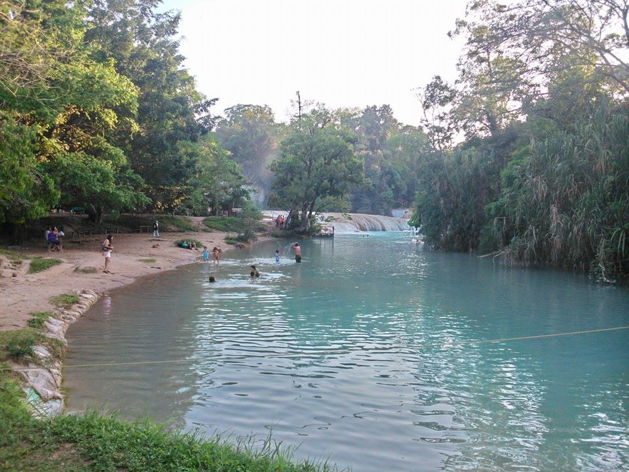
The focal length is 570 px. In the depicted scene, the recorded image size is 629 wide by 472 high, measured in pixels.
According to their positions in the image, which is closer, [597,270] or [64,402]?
[64,402]

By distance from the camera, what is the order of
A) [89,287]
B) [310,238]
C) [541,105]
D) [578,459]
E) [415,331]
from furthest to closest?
1. [310,238]
2. [541,105]
3. [89,287]
4. [415,331]
5. [578,459]

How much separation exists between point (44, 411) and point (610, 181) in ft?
68.3

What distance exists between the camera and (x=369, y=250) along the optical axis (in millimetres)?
38844

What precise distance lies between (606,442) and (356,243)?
39521mm

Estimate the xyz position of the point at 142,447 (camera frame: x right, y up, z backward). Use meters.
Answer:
(-1.47, -1.81, -4.90)

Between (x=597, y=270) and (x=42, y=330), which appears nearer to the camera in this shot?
(x=42, y=330)

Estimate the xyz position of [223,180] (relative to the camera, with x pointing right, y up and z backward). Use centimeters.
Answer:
(-805, 487, -5034)

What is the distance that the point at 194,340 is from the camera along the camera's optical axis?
11.7m

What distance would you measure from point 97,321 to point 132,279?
24.8ft

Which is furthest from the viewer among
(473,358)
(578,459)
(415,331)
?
(415,331)

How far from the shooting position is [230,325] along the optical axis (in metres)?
13.3

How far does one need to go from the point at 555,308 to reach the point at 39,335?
13.5m

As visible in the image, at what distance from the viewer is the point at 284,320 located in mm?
14016

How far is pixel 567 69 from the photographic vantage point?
24859 mm

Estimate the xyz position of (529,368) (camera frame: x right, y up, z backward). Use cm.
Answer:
(383, -235, -1017)

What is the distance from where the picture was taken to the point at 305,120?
158 feet

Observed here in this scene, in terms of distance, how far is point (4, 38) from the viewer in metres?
11.1

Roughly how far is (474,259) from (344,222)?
34113mm

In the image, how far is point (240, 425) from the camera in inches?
284

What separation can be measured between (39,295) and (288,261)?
1621 cm

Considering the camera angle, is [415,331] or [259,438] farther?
[415,331]

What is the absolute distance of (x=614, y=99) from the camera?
81.5 ft
